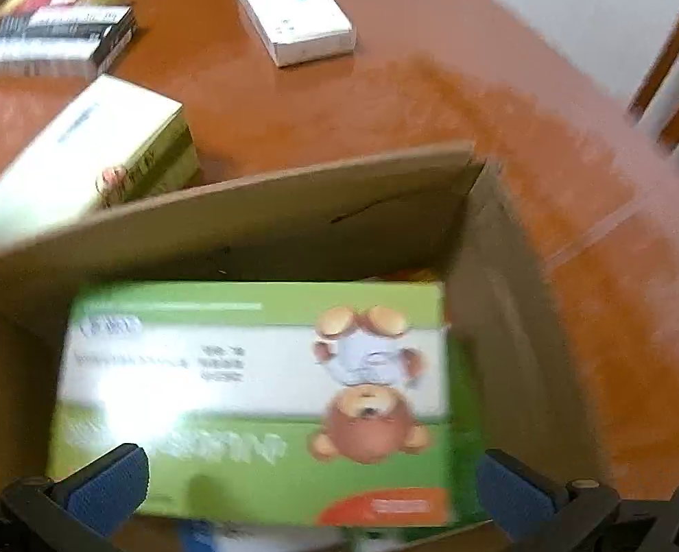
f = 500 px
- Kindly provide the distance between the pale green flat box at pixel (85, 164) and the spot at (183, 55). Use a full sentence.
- The 3D distance between the pale green flat box at pixel (85, 164) and the spot at (183, 55) comes to 15.1 centimetres.
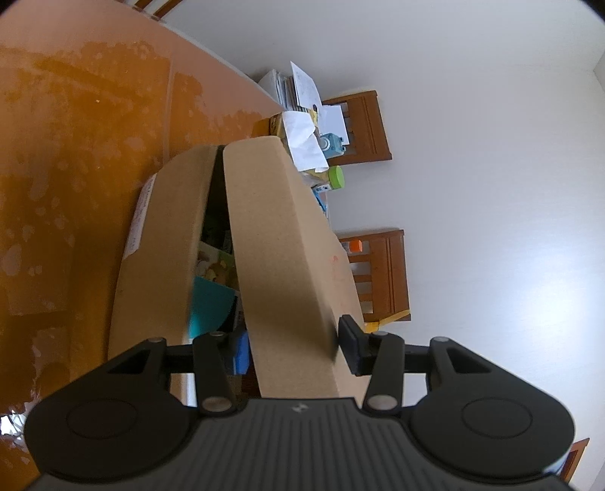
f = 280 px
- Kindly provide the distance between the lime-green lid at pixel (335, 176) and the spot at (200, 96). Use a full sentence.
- The 3D distance between the lime-green lid at pixel (335, 176) and the spot at (200, 96) comes to 31.5 centimetres.
